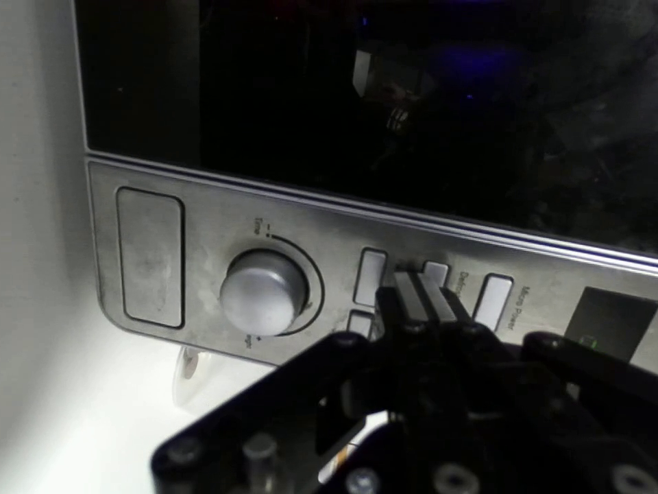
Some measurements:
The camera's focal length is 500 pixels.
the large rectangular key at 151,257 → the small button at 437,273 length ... 0.116 m
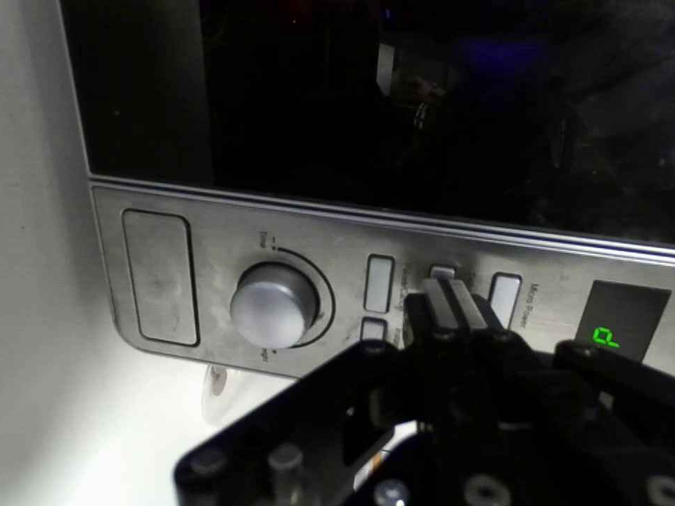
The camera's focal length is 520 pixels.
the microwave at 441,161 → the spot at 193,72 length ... 0.088 m
